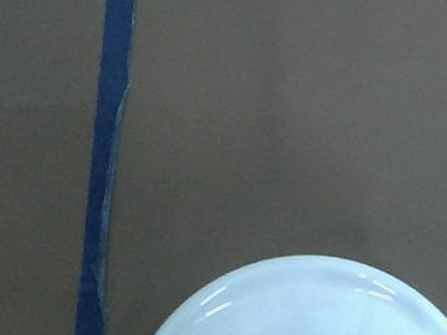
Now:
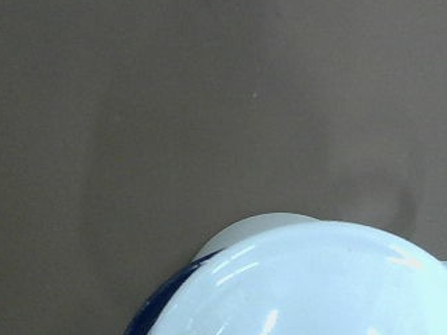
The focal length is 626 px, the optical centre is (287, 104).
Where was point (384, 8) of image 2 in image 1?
out of view
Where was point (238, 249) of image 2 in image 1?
out of view
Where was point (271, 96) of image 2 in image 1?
out of view
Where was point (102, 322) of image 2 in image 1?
out of view
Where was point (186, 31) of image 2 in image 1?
out of view
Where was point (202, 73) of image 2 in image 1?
out of view
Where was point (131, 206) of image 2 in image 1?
out of view
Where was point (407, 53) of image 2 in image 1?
out of view
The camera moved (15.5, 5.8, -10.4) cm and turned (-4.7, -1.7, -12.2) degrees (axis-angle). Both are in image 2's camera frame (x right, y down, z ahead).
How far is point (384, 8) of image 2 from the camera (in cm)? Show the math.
Same point in image 1: out of view, so can't triangulate
Depth by eye ≈ 29.9 cm
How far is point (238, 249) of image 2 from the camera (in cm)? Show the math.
Same point in image 1: out of view, so can't triangulate
Depth by eye ≈ 17.5 cm
